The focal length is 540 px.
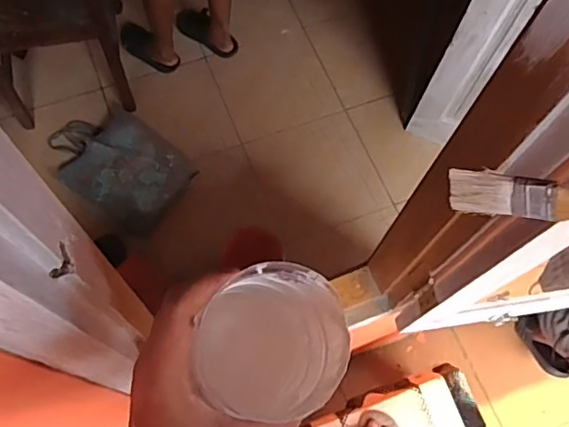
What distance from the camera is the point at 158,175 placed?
5.744 ft

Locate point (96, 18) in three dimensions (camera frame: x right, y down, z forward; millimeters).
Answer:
(-596, -619, 1697)

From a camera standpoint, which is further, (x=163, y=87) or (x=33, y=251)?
(x=163, y=87)

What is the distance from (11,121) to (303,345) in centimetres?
174.8

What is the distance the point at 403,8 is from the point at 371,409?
1385 mm

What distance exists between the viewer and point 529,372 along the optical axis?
5.267 ft

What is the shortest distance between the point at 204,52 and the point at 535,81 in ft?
5.69

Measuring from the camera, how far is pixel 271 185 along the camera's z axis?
5.983 feet

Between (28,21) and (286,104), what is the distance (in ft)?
2.91

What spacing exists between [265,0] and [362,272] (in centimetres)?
151.2

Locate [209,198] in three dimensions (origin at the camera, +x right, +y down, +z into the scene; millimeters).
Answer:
(-248, -50, 1780)

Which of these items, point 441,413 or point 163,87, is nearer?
point 441,413

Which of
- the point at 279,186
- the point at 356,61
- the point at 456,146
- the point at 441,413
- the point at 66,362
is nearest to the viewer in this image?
the point at 66,362

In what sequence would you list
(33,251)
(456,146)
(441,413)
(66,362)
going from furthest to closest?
(441,413) → (456,146) → (66,362) → (33,251)

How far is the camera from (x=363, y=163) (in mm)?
1858

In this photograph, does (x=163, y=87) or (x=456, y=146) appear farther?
(x=163, y=87)

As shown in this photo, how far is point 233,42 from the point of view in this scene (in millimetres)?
2000

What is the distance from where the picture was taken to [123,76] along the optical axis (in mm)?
1871

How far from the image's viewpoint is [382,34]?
2.00 m

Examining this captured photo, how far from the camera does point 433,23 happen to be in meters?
1.81

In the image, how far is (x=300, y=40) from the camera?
6.787 feet

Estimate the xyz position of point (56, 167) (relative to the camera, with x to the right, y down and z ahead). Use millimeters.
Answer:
(-751, -151, 1761)

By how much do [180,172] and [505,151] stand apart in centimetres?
138.1
